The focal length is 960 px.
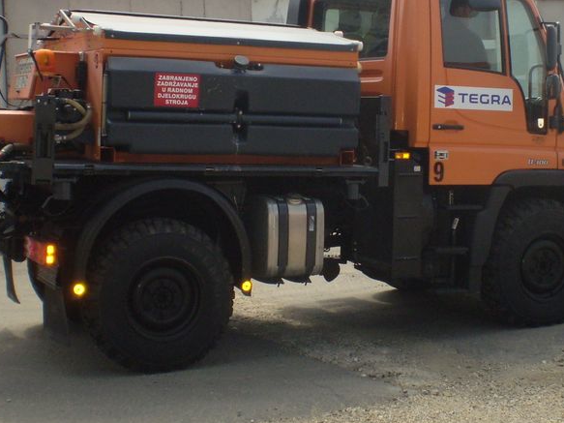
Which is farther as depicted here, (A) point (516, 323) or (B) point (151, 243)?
(A) point (516, 323)

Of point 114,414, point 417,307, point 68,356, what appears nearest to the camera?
point 114,414

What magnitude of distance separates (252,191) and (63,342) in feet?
5.14

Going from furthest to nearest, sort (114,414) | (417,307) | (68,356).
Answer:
(417,307), (68,356), (114,414)

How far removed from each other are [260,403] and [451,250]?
2199 mm

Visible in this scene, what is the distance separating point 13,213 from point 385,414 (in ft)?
8.99

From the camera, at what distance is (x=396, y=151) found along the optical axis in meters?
6.81

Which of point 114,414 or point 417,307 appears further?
point 417,307

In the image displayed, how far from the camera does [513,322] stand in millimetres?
7290

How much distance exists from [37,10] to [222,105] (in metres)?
7.89

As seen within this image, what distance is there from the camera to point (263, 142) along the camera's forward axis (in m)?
6.23

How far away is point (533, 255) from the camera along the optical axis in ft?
23.9

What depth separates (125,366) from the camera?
19.8 feet

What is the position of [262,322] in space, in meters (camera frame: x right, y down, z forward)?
(-0.15, 0.87, 7.63)

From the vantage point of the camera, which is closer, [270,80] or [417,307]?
[270,80]

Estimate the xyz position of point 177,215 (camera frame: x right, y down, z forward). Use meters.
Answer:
(-0.68, 0.02, 6.35)

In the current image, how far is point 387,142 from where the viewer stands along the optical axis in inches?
262

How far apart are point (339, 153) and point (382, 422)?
2015mm

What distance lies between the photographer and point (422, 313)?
802 cm

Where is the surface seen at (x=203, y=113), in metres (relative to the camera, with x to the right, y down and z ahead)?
(-0.49, -0.61, 6.02)

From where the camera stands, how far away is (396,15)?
22.3 ft

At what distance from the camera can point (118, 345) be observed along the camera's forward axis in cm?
595

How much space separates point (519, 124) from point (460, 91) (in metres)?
0.62
